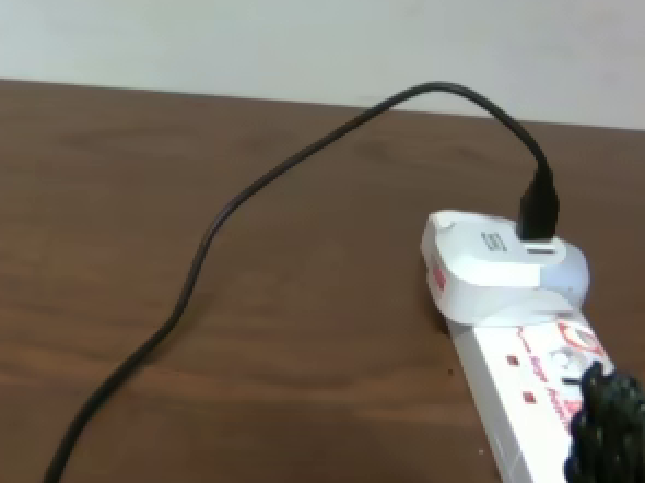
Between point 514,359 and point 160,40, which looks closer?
point 514,359

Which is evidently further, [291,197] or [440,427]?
[291,197]

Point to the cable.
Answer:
[180, 304]

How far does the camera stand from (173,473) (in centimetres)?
28.7

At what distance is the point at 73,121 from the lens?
532mm

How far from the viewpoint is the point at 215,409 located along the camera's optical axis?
1.044 ft

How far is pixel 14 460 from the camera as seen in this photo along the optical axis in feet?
0.913

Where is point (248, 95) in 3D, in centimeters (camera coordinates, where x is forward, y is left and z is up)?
(60.7, 6.5, 12.7)

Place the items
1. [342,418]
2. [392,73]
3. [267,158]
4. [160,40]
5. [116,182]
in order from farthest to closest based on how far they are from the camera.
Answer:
[392,73], [160,40], [267,158], [116,182], [342,418]

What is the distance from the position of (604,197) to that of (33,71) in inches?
18.02

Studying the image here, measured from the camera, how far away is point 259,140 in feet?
1.784

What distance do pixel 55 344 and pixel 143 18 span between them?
32.3 cm

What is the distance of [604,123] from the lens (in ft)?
2.141

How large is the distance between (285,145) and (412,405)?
0.853 ft

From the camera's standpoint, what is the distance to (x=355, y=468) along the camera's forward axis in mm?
304

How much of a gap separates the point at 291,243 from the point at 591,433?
34.4 cm

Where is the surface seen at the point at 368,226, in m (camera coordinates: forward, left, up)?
(0.462, -0.027, 0.010)

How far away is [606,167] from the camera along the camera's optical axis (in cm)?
57.4
